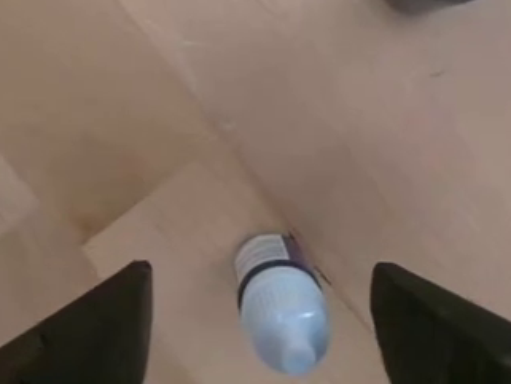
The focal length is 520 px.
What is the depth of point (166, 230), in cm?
13.1
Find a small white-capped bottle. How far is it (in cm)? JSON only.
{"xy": [282, 305], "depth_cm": 9.4}
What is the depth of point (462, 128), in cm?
12.6
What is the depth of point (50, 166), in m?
0.128
